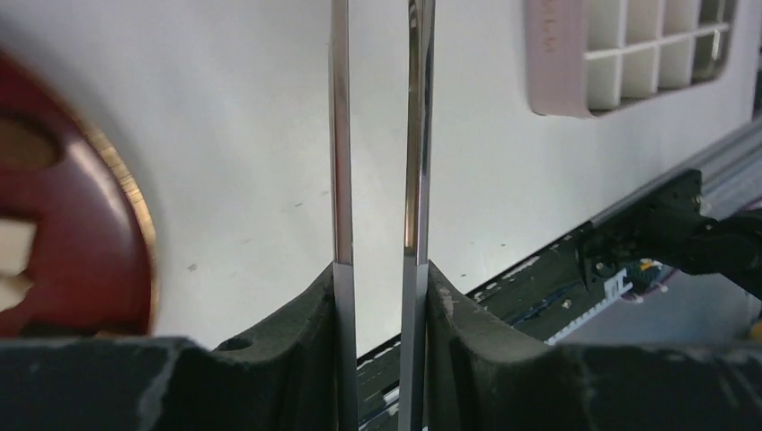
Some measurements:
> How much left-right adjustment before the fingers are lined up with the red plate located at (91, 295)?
left 17.9 centimetres
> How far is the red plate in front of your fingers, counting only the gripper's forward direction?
~3.3 centimetres
